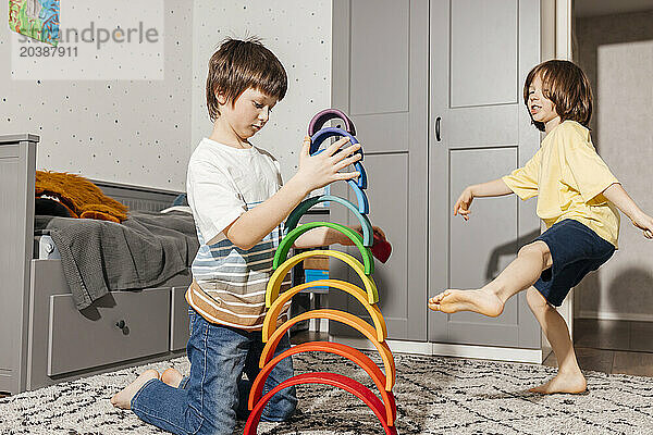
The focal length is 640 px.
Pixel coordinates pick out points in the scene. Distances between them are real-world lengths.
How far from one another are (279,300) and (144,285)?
3.54 feet

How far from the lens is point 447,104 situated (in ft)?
8.50

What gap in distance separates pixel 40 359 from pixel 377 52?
1.76 m

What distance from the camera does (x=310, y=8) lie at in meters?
3.71

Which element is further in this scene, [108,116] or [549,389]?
[108,116]

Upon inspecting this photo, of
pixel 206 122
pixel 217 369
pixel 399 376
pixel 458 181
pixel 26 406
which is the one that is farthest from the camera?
pixel 206 122

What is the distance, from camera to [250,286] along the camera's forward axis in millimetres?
1335

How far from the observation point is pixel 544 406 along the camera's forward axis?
168 centimetres

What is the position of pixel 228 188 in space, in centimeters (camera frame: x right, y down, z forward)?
(-20, -6, 129)

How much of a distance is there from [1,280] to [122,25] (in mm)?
1946

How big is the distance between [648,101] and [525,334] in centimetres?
261

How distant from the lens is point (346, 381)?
46.4 inches

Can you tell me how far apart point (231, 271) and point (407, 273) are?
1.41 m

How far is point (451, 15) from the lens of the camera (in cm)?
260

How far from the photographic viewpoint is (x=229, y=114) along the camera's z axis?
1357 millimetres

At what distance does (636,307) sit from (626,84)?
1.51 metres

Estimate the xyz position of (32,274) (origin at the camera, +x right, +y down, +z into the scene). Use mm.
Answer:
(-834, 162, 1802)

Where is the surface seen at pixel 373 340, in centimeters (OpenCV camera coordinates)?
(9, 23, 120)

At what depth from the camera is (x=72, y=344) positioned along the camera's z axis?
1898 millimetres

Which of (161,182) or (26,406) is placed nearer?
(26,406)

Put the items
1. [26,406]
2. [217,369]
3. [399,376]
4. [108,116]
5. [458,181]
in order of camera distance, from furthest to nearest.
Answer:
1. [108,116]
2. [458,181]
3. [399,376]
4. [26,406]
5. [217,369]

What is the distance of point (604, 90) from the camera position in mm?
4383

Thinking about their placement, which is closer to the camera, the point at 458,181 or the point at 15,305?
the point at 15,305
